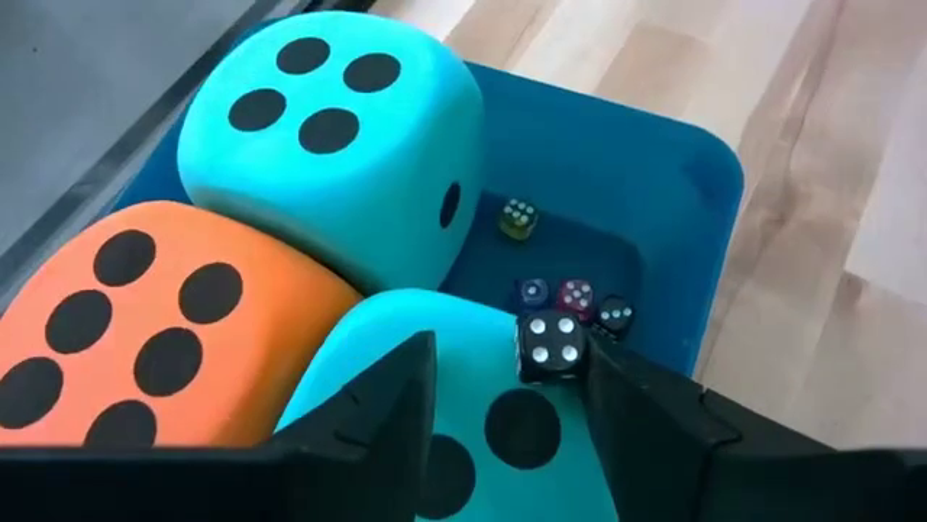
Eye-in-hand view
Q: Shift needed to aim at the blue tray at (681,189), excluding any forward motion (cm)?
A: 6.4 cm right, 2.5 cm up
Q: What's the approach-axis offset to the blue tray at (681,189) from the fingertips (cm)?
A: roughly 6.5 cm
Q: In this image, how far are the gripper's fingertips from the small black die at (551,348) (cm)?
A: roughly 1.4 cm
